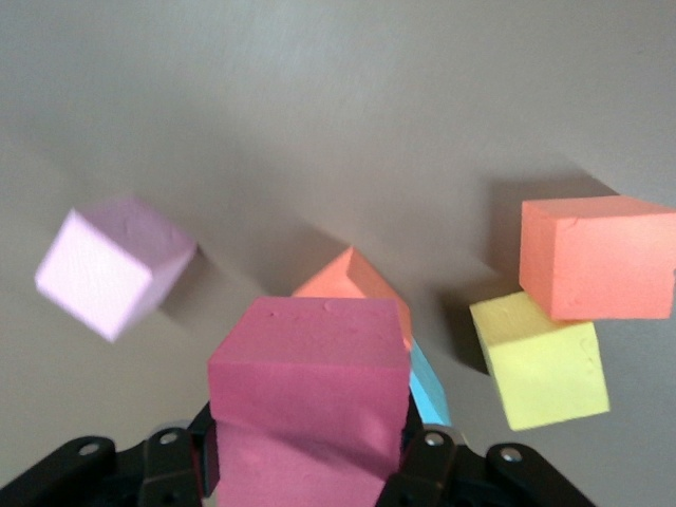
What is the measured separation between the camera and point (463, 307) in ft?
0.977

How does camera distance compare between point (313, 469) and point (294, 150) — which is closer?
point (313, 469)

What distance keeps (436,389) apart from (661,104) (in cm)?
22.9

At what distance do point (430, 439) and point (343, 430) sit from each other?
0.025 metres

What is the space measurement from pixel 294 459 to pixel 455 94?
0.228 meters

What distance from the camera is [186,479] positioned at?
90mm

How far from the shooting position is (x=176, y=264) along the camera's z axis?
283 mm

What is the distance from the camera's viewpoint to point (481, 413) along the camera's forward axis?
0.322 meters

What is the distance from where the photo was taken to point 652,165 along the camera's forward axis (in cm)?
25.5

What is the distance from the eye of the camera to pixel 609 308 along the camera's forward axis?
22.5 cm

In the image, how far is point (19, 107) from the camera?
0.290 metres

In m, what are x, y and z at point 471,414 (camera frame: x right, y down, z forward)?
(0.103, 0.124, 0.324)

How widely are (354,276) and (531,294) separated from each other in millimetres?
116

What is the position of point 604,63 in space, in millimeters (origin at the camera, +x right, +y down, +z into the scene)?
(157, -116, 242)

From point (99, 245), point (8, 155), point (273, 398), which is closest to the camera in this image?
point (273, 398)

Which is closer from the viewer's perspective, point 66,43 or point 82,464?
point 82,464

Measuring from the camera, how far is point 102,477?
101mm

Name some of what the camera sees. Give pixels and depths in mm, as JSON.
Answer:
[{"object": "magenta block", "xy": [307, 396], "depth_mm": 120}]
